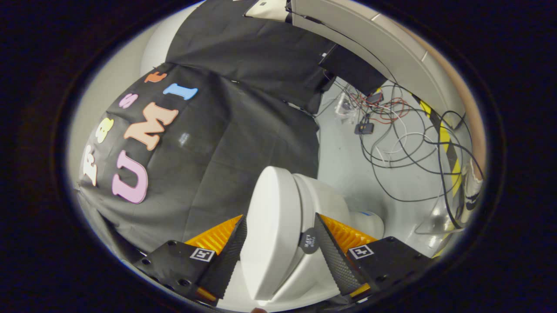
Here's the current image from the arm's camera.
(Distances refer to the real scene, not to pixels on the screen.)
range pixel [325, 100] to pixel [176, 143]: 45.8 inches
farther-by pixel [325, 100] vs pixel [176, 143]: 17.8 inches
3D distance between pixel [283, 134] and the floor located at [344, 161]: 18.5 inches
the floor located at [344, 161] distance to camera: 27.1 inches
